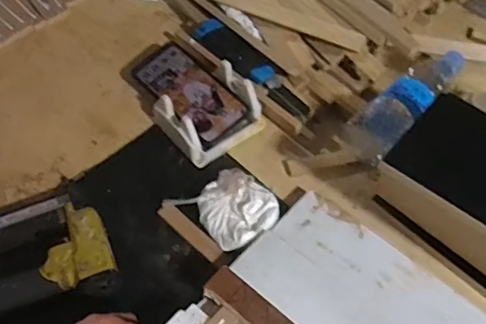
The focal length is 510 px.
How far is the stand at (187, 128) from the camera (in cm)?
64.5
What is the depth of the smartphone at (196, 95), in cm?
65.5
